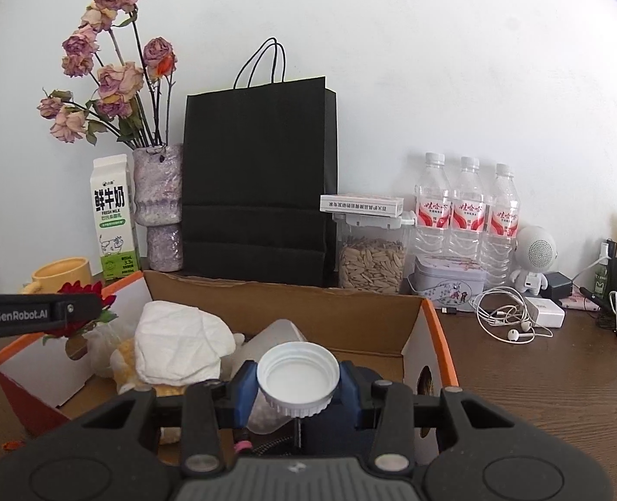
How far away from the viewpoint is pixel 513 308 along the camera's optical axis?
0.404 meters

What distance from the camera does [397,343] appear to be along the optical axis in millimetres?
309

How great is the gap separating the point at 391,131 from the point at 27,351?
581 mm

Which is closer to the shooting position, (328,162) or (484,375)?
(484,375)

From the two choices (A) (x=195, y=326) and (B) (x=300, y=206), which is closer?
(A) (x=195, y=326)

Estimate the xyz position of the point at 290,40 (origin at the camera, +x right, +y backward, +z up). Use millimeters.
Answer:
(-29, -516, 401)

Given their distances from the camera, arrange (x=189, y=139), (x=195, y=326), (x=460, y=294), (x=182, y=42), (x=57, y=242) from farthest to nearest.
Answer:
(x=57, y=242)
(x=182, y=42)
(x=189, y=139)
(x=460, y=294)
(x=195, y=326)

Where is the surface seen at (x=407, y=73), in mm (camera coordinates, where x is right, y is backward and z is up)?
(172, -487, 314)

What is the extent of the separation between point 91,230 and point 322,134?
2.258 feet

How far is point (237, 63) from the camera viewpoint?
21.61 inches

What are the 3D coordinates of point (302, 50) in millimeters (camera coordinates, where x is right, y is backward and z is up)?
(-8, -517, 376)

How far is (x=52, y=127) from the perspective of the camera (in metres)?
0.409

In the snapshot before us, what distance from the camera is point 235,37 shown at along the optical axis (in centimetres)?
53.5

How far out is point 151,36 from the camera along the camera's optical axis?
56.5 cm

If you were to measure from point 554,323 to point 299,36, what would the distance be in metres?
0.642

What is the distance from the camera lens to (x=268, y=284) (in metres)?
0.321

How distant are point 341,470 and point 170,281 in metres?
0.343

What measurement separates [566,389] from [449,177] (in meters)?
0.370

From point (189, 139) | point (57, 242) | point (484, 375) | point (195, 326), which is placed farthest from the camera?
point (57, 242)

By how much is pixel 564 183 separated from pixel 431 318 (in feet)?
1.535

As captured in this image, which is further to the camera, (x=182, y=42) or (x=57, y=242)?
(x=57, y=242)

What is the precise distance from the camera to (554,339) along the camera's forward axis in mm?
337

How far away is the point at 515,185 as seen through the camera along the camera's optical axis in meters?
0.484
